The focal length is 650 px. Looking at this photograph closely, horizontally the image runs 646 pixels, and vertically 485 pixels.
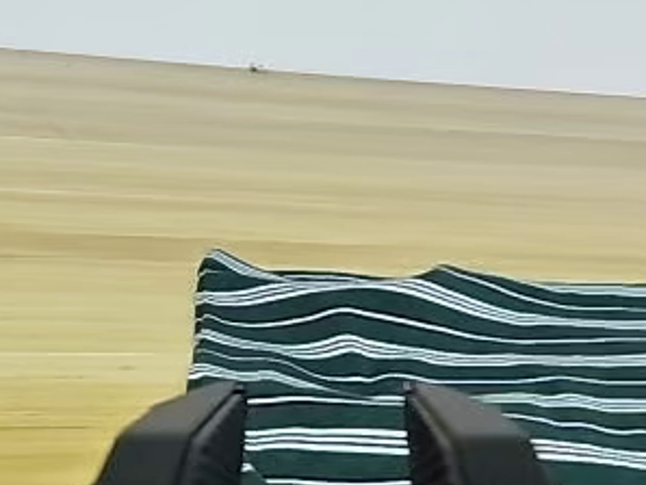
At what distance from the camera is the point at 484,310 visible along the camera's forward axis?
0.322 m

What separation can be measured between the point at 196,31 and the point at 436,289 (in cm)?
52.4

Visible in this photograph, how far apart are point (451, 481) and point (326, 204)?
1.197 feet

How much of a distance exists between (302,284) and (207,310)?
5.2cm

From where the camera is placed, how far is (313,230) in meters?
0.391

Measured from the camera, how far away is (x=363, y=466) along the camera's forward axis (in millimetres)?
215

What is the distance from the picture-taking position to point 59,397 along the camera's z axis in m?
0.229

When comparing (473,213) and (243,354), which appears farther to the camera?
(473,213)

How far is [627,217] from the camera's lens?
47.5cm

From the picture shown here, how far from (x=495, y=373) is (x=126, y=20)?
0.608 m

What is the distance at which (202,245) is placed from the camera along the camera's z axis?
1.165 ft

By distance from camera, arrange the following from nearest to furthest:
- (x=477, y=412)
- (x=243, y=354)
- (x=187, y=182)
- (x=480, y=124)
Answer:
(x=477, y=412), (x=243, y=354), (x=187, y=182), (x=480, y=124)

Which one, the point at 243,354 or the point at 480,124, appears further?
the point at 480,124

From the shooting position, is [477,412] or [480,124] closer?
[477,412]

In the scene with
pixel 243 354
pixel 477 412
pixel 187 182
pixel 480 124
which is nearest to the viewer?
pixel 477 412

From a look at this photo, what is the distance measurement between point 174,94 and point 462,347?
0.405 m

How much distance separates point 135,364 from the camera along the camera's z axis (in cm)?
25.3

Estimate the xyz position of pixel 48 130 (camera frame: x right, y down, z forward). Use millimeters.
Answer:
(-199, -79, 486)

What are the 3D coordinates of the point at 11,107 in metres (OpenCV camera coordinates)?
(-0.240, -0.103, 0.519)

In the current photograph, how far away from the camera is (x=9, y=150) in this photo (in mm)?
440

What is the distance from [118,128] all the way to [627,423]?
1.339 ft

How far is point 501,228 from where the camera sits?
431 mm

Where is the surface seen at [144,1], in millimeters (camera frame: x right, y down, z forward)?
(-188, -249, 726)
